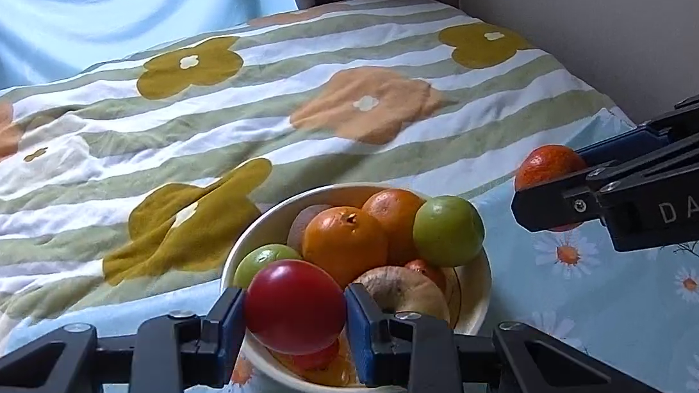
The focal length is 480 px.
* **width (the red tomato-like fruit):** 1.2 inches.
